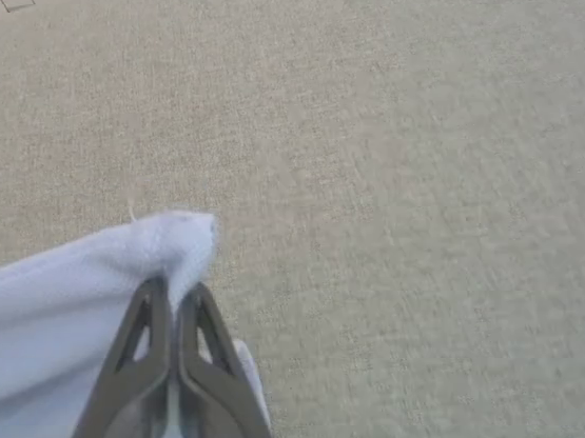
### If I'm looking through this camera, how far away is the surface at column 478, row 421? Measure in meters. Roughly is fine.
Approximately 0.18 m.

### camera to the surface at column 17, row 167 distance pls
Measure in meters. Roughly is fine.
It's about 0.25 m away.

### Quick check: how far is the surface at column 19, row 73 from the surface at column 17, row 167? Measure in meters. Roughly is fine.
Looks like 0.08 m.

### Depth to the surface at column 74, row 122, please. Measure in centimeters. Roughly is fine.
26 cm or so.

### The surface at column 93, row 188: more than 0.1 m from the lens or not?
yes

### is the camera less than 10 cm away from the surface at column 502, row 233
no

